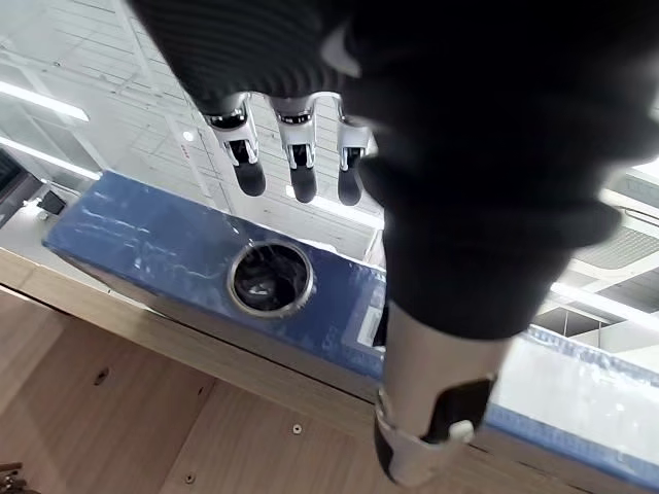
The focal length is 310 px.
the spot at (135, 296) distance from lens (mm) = 171
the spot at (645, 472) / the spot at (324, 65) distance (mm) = 199
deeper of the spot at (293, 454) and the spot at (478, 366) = spot at (293, 454)
